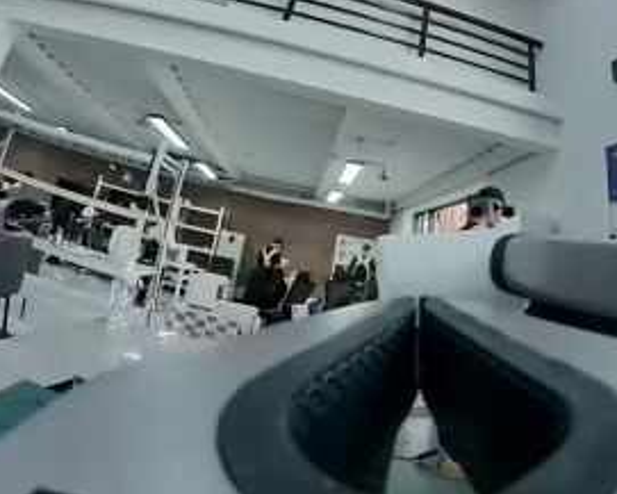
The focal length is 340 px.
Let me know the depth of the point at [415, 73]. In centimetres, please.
About 230.9 centimetres from the camera.
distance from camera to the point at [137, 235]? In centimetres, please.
I'd say 247.1 centimetres.
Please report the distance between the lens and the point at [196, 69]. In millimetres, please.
The point at [196, 69] sits about 2505 millimetres away.
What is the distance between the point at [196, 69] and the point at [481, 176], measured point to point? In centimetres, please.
329.0 centimetres or so.
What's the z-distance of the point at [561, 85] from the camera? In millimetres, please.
Roughly 2303 millimetres.
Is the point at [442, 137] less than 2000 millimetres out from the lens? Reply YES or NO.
NO
